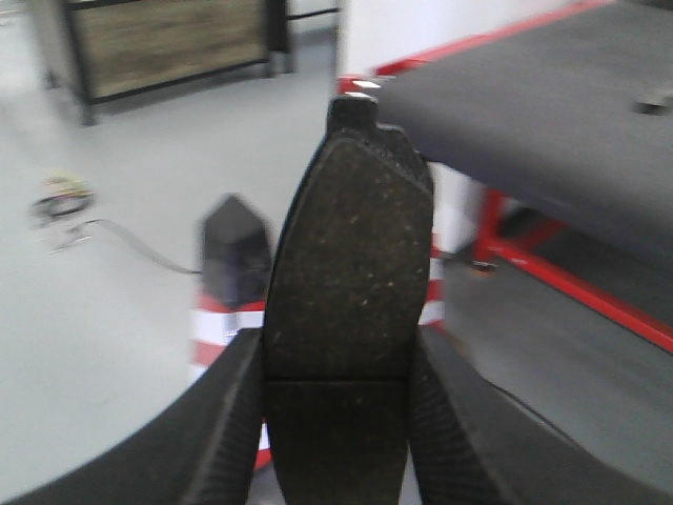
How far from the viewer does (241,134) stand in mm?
2535

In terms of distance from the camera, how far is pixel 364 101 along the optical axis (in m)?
0.12

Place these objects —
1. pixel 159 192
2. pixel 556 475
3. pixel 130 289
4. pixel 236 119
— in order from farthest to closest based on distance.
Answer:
1. pixel 236 119
2. pixel 159 192
3. pixel 130 289
4. pixel 556 475

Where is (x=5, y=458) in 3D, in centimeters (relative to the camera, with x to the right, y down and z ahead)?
(-75.6, 50.9, 119.3)

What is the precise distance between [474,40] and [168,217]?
131.4cm

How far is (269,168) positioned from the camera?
227.5 cm

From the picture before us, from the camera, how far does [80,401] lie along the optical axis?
1319mm

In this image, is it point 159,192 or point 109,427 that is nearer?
point 109,427

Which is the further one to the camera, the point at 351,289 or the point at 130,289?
the point at 130,289

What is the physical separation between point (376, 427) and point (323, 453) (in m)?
0.01

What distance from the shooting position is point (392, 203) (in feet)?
0.37

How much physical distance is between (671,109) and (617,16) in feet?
1.77

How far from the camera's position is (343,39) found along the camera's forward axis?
1602 mm

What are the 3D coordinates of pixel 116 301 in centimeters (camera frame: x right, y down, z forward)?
(-67.7, 20.2, 160.8)

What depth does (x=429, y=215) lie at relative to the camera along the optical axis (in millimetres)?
116

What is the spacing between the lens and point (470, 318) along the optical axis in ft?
5.14

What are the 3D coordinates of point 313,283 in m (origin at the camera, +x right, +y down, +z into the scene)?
(-0.005, 0.010, 0.110)

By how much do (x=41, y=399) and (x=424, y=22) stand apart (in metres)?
1.38

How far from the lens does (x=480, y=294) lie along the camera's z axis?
1.66m

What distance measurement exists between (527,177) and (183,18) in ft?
7.64

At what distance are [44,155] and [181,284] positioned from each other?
116.0 cm

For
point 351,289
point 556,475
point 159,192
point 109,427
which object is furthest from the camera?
point 159,192

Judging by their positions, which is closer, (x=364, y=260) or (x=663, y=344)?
(x=364, y=260)
